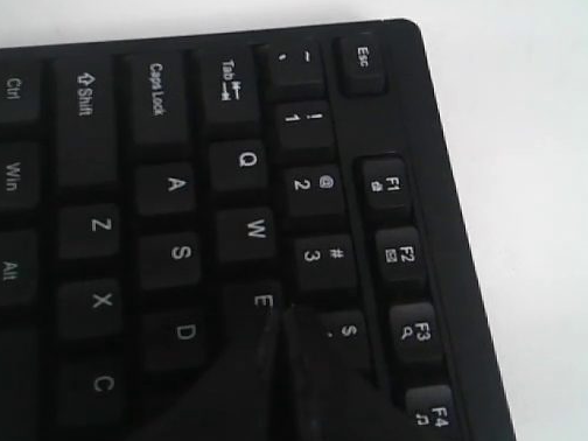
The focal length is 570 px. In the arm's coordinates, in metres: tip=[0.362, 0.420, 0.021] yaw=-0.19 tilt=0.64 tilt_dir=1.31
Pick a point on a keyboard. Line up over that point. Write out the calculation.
Keyboard: pixel (121, 198)
Going straight down, the gripper lands at: (274, 378)
Offset right in the image ≈ -0.039 m
Offset up in the image ≈ 0.043 m
Image right, in the arm's axes = (cos(yaw), sin(yaw)) = (cos(-0.19), sin(-0.19)) = (0.982, -0.189)
Image up, in the arm's axes = (-sin(yaw), cos(yaw)) = (0.189, 0.982)
Move = offset right · image right + offset up · image up = -0.039 · (0.982, -0.189) + 0.043 · (0.189, 0.982) = (-0.030, 0.050) m
Goal = tip + move = (0.362, 0.420) + (-0.030, 0.050) = (0.332, 0.470) m
Distance to move = √((-0.030)² + 0.050²) = 0.058 m
Already lined up (within 0.02 m)? 0.058 ≥ 0.02, so no
